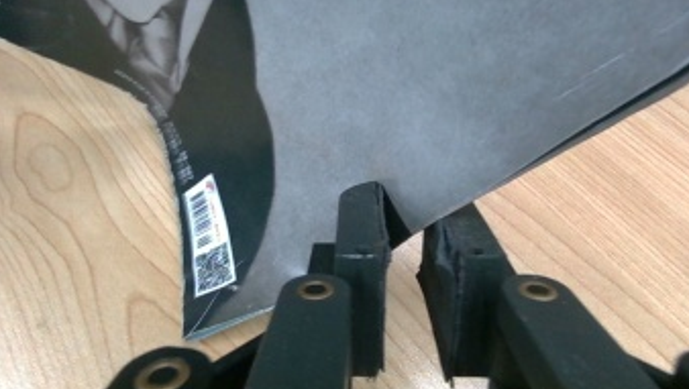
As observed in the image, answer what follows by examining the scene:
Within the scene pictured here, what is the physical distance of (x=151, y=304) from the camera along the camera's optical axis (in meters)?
0.14

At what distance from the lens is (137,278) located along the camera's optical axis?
0.15 metres

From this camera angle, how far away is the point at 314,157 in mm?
125

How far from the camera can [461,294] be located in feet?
0.24

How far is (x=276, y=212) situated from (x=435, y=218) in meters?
0.06

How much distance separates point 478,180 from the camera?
89 mm

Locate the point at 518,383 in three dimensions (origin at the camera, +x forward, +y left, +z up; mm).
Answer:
(64, -26, -28)

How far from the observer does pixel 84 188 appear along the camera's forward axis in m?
0.17

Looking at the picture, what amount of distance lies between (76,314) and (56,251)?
25 millimetres

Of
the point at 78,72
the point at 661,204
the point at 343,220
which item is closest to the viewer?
the point at 343,220

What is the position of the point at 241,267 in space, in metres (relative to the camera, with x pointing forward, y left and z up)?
(0.135, 0.031, -0.022)

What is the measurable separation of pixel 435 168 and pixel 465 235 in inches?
0.81

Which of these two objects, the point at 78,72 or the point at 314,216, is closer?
the point at 314,216

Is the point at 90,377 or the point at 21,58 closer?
the point at 90,377

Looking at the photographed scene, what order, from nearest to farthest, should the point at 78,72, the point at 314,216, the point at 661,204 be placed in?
the point at 314,216, the point at 661,204, the point at 78,72

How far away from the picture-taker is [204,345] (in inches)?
4.95

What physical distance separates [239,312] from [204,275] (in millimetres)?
22

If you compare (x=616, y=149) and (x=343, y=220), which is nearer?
(x=343, y=220)

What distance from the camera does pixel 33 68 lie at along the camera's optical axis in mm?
195

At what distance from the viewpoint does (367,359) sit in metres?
0.08

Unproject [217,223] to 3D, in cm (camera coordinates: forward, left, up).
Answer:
(14.9, 4.2, -0.9)

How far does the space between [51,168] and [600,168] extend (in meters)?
0.21
